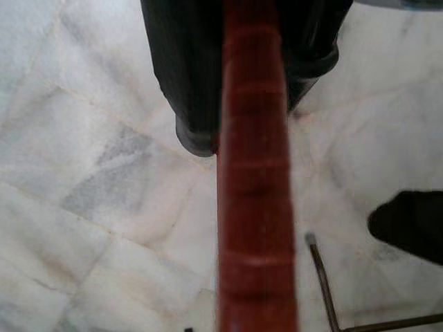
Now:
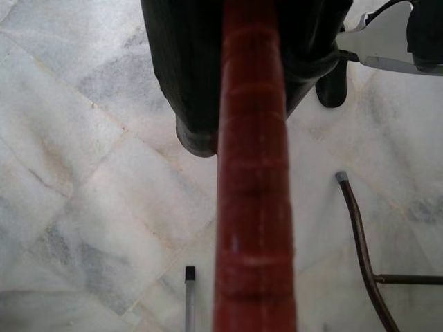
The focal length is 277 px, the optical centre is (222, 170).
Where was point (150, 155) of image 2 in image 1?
[137, 249]
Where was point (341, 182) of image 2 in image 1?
[310, 246]
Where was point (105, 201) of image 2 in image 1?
[105, 292]
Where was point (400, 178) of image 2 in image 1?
[364, 228]
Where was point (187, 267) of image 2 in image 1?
[185, 329]
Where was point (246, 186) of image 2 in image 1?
on the gripper
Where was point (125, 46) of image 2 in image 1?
[98, 163]
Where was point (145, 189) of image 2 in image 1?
[139, 277]
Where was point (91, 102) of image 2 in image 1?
[77, 216]
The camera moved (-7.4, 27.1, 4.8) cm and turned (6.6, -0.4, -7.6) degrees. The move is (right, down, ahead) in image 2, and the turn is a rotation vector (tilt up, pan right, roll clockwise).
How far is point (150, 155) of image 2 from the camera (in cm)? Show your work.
In image 1: (137, 249)
Lens distortion: small
Without the rotation = (137, 249) rotated by (-6.6, 0.4, 7.6) degrees = (124, 272)
Disparity in y = 272 − 155 = 117 px
Pixels from centre = 272 − 170 = 102 px
Depth = (focal length × move down − pixels from centre × move ahead) ÷ disparity = (277 × 27.1 − 102 × 4.8) ÷ 117 = (7506.7 − 489.6) ÷ 117 = 7017.1 ÷ 117 = 60.0 cm
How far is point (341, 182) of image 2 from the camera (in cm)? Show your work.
In image 1: (310, 246)
Lens distortion: small
Without the rotation = (310, 246) rotated by (-6.6, 0.4, 7.6) degrees = (302, 294)
Disparity in y = 294 − 182 = 112 px
Pixels from centre = 294 − 170 = 124 px
Depth = (focal length × move down − pixels from centre × move ahead) ÷ disparity = (277 × 27.1 − 124 × 4.8) ÷ 112 = (7506.7 − 595.2) ÷ 112 = 6911.5 ÷ 112 = 61.7 cm
